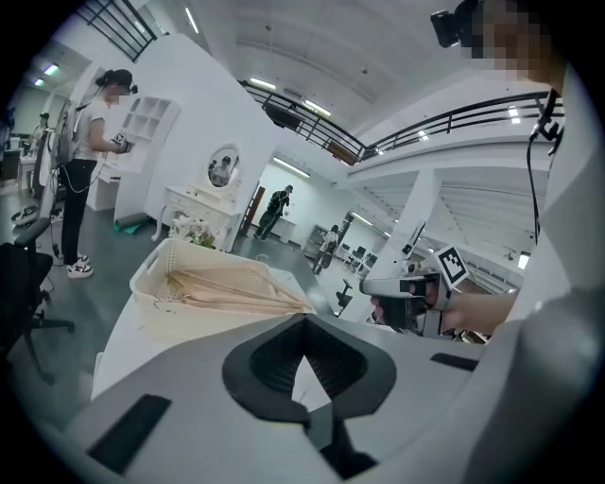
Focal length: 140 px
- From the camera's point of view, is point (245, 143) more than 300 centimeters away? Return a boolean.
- false
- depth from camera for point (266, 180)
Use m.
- roughly 3.88 meters
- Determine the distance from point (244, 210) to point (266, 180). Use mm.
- roughly 2312 millimeters
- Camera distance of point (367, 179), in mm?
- roughly 2672 millimeters
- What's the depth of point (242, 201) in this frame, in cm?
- roughly 196 centimeters
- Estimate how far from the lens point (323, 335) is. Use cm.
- roughly 8 centimeters
